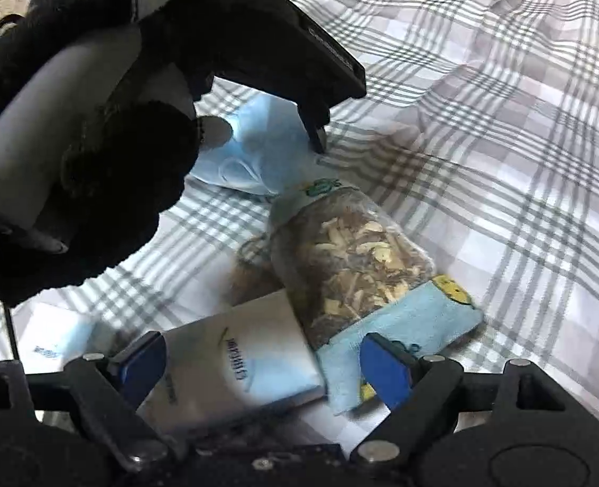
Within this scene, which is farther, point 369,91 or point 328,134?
point 369,91

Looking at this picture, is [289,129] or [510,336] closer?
[510,336]

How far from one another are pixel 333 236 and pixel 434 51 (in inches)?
12.22

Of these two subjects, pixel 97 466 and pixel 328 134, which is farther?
pixel 328 134

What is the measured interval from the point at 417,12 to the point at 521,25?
120 millimetres

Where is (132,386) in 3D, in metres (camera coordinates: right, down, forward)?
(-0.043, 0.038, 0.093)

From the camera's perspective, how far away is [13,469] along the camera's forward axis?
0.04m

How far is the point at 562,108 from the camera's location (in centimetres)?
31.6

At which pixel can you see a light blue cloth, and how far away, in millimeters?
[409, 327], 155 millimeters

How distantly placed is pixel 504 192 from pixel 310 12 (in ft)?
1.06

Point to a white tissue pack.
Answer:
[238, 369]

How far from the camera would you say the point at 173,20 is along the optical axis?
12.7cm

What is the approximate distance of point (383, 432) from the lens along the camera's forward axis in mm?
63

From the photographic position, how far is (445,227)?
0.707 ft

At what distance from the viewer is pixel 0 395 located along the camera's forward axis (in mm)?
64

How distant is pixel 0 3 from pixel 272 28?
8.915ft

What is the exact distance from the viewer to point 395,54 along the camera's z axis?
378 mm

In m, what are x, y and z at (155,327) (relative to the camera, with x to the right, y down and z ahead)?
(-0.078, 0.046, 0.202)

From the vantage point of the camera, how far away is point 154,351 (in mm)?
110
